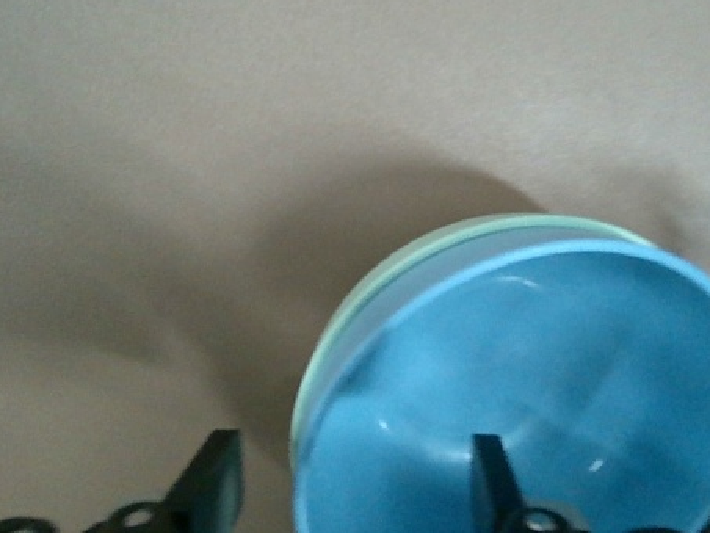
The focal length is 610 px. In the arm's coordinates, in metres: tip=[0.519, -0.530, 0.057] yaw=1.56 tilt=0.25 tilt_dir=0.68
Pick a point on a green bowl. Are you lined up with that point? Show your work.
Green bowl: at (337, 319)
Spot straight below the gripper: (345, 424)
Gap right in the picture ≈ -0.001 m
Gap up in the picture ≈ 0.043 m
Picture right, in the arm's axes = (cos(yaw), sin(yaw)) = (cos(1.56), sin(1.56)) = (0.011, 1.000)
Picture up, in the arm's axes = (-sin(yaw), cos(yaw)) = (-1.000, 0.011)
Move = gap right × picture right + gap up × picture up = -0.001 × (0.011, 1.000) + 0.043 × (-1.000, 0.011) = (-0.043, -0.001) m
New position = tip + move = (0.519, -0.530) + (-0.043, -0.001) = (0.476, -0.531) m
Length of the move = √((-0.043)² + (-0.001)²) = 0.043 m
Lined up (within 0.02 m)? 0.043 ≥ 0.02, so no
